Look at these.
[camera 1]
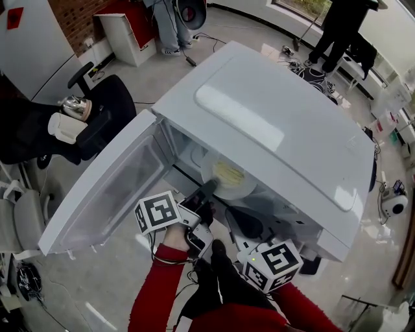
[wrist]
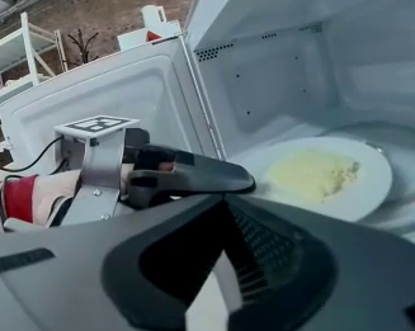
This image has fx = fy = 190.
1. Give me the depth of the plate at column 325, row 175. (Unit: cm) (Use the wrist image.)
16.0 cm.
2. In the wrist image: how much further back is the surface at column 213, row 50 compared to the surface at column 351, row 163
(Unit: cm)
7.0 cm.
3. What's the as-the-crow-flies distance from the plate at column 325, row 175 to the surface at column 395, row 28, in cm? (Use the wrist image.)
21.5 cm.
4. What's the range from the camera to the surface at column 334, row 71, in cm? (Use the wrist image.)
27.2 cm.
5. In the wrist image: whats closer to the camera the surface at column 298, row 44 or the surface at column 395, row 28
The surface at column 395, row 28.
